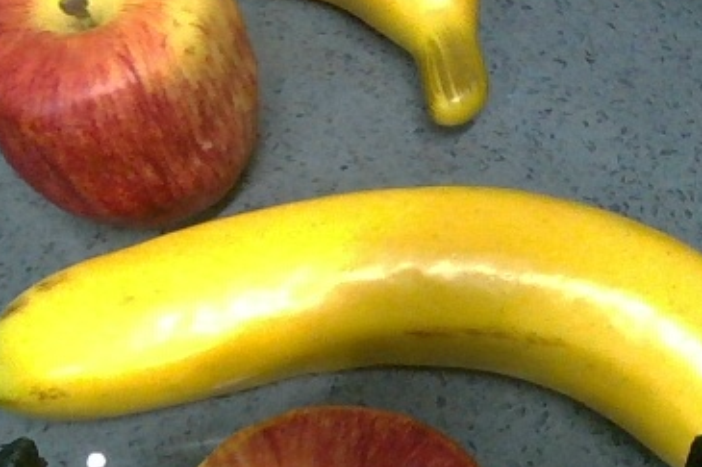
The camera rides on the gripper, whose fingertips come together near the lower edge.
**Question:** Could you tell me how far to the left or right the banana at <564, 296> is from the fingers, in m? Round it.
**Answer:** 0.05 metres right or so.

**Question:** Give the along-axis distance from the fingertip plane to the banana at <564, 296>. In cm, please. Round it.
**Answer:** About 6 centimetres, forward only.

